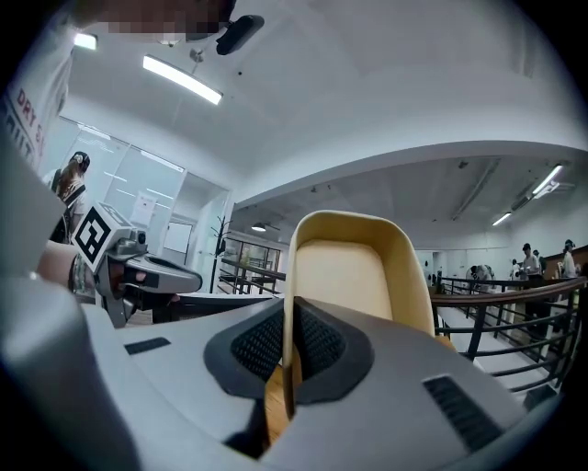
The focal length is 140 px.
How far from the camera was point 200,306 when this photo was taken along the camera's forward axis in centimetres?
30.3

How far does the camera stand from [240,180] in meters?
2.754

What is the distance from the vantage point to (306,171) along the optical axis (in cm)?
155.7

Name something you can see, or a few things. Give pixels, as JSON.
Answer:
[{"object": "container", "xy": [355, 268]}]

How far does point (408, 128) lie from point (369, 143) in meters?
0.396

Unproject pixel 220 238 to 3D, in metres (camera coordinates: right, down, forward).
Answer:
(-1.291, 0.097, 2.246)

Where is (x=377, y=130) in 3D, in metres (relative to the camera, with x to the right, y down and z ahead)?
(0.815, -1.016, 1.069)

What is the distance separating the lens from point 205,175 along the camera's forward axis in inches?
89.36

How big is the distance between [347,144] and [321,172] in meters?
0.411

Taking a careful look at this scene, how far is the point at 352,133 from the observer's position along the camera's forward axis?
1262mm

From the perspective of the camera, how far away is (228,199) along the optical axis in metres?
2.507

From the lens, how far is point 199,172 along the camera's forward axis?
2.199 metres

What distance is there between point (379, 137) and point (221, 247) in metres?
2.632

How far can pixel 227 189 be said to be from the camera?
2546mm
